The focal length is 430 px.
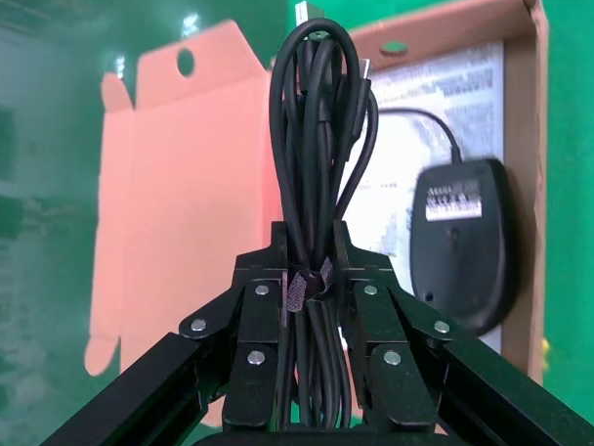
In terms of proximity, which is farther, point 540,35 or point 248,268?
point 540,35

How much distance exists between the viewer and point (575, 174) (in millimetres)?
226

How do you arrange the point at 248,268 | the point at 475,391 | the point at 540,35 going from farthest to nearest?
the point at 540,35
the point at 248,268
the point at 475,391

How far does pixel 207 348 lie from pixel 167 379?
15 mm

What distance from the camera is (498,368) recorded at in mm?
96

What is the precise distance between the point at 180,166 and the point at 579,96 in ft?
0.95

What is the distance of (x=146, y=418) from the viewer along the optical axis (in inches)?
3.39

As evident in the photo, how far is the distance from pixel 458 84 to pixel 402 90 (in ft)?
0.12

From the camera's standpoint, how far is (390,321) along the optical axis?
10.7cm

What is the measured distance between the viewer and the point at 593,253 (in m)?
0.22

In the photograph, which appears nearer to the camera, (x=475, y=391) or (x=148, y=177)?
(x=475, y=391)

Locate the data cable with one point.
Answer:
[316, 174]

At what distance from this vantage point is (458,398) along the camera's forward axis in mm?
100

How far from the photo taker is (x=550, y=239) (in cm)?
23.2

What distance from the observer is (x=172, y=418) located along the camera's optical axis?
9.4cm

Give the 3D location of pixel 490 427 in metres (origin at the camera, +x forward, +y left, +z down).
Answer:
(0.092, -0.042, 0.044)

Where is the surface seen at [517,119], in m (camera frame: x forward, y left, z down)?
(0.241, -0.123, -0.058)

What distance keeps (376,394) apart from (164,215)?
33.0cm
